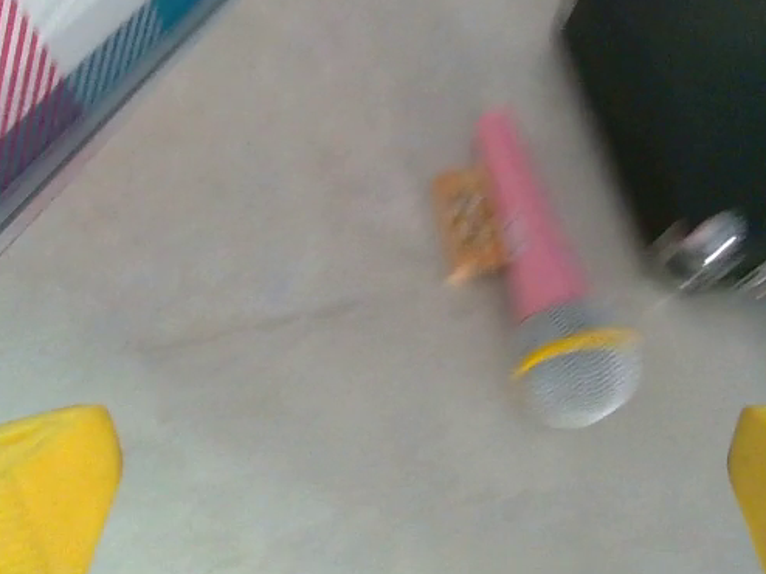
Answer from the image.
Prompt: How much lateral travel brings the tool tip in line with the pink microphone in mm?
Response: right by 69

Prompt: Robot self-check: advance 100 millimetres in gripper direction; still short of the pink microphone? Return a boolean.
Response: True

